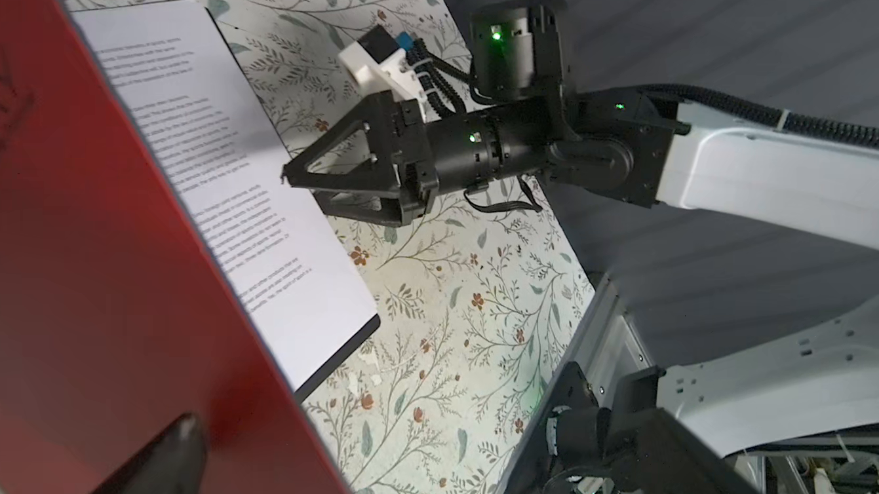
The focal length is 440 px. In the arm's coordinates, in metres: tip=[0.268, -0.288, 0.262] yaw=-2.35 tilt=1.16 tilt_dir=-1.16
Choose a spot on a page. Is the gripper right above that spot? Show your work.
Page: at (165, 57)
Spot straight below the gripper: (136, 463)
Gap right in the picture: about -0.058 m (measured in the arm's xy plane; from this camera angle, the point appears right of the landing spot)
Gap up in the picture: about 0.260 m
Picture right, in the arm's axes = (cos(yaw), sin(yaw)) = (cos(-2.35), sin(-2.35)) = (-0.703, -0.711)
Picture up, in the arm's axes = (-sin(yaw), cos(yaw)) = (0.711, -0.703)
Move = gap right * picture right + gap up * picture up = -0.058 * (-0.703, -0.711) + 0.260 * (0.711, -0.703) = (0.226, -0.142) m
Target = tip + move = (0.268, -0.288) + (0.226, -0.142) = (0.494, -0.430) m
Length of the move = sqrt(0.226^2 + (-0.142)^2) = 0.267 m
Lined up (within 0.02 m)? 0.267 >= 0.02, so no
